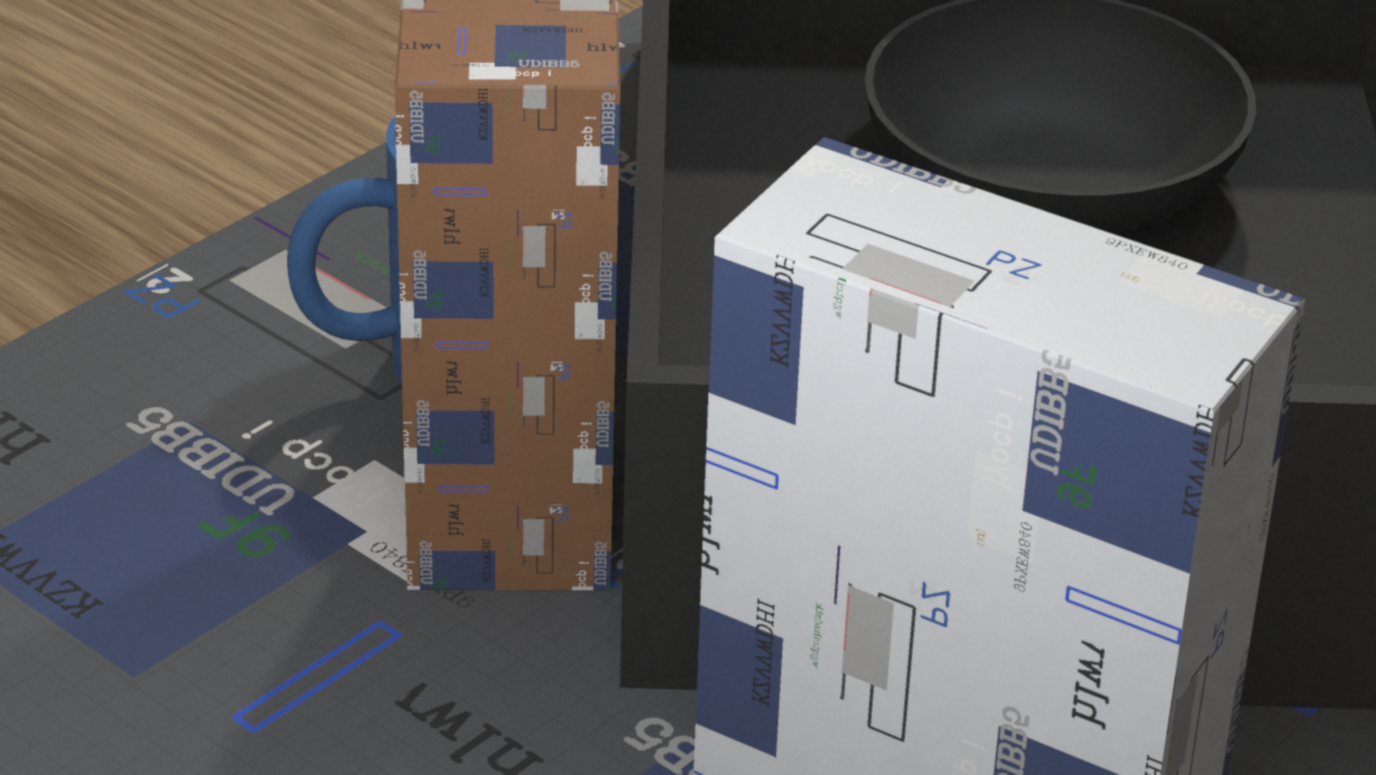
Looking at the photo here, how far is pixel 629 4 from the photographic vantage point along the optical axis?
2668 millimetres

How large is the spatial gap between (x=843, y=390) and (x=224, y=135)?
64.37 inches

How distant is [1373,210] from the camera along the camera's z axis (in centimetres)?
132.5

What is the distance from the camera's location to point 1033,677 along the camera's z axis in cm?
93.6

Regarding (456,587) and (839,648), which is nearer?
(839,648)

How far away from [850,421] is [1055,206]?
0.351m

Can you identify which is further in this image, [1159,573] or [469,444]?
[469,444]

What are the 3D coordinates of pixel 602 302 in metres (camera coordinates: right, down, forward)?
(-0.026, -0.026, 1.064)

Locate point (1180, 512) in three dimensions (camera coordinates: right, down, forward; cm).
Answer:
(12.6, 3.2, 88.0)

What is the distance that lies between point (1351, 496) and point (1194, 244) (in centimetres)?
27.1

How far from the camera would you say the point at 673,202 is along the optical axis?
1.316 metres

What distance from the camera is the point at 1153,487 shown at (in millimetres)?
880

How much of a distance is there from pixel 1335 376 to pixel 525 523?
313 millimetres

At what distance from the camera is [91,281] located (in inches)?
92.33

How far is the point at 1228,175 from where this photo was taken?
1.342 m

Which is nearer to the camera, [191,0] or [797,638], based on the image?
[797,638]

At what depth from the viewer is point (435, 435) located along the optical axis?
1.092 metres
